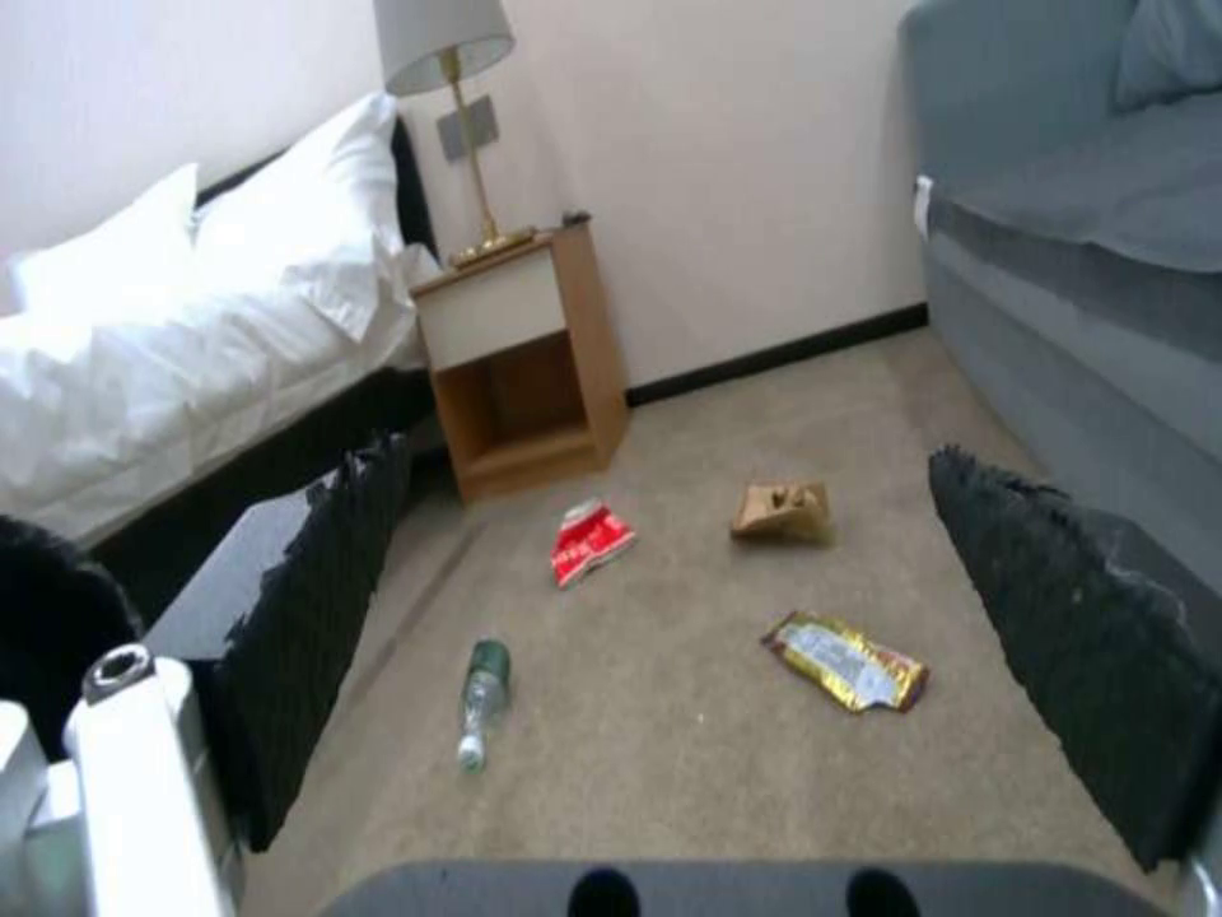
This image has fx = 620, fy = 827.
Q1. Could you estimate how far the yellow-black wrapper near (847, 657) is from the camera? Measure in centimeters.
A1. 69.8 centimeters from the camera.

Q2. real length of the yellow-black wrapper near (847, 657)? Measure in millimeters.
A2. About 193 millimeters.

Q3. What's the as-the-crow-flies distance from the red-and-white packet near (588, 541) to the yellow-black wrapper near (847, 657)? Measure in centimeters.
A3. The distance is about 55.3 centimeters.

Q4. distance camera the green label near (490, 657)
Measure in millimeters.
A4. 868 millimeters, roughly.

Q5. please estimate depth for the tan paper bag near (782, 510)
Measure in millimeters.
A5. It's roughly 968 millimeters from the lens.

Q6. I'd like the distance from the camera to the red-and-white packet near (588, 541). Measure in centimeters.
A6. I'd say 115.3 centimeters.

